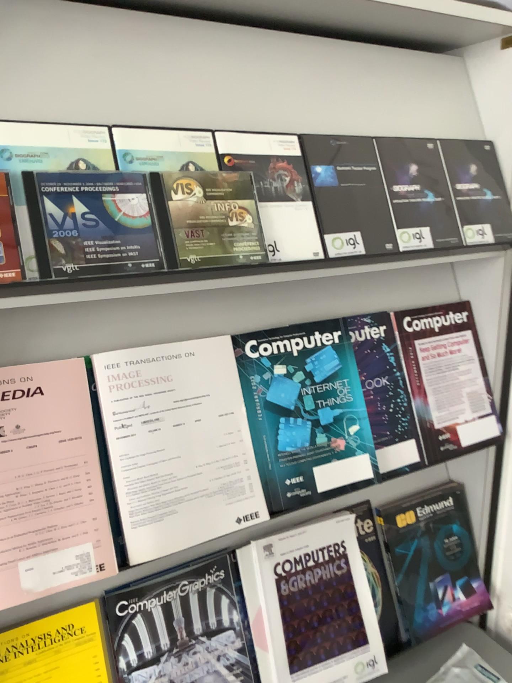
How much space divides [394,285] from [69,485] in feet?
2.16

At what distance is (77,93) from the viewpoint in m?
0.69

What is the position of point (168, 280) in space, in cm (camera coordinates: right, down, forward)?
(-11, -7, 69)

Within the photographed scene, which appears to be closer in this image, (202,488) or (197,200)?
(197,200)

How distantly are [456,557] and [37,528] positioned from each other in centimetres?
84

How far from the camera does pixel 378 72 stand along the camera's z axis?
0.94 metres

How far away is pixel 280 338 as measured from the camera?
2.94 feet

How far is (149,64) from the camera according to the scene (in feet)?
2.44

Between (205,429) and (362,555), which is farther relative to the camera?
(362,555)

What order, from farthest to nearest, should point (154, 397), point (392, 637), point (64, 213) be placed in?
point (392, 637)
point (154, 397)
point (64, 213)

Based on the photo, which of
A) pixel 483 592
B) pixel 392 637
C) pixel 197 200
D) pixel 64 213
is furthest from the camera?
pixel 483 592

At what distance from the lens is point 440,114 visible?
0.99m

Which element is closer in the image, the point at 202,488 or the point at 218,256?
the point at 218,256

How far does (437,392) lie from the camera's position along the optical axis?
103cm

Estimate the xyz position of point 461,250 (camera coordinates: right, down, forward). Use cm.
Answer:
(34, -14, 92)

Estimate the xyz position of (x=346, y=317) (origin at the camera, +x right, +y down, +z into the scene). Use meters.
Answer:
(0.16, -0.03, 0.98)

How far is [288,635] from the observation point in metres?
0.95

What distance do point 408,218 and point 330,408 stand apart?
319 mm

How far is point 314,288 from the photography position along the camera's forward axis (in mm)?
965

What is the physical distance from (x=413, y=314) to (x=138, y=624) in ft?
2.26

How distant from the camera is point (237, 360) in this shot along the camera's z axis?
0.87m

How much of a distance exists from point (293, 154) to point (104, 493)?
0.53 meters

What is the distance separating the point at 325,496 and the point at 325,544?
173 millimetres
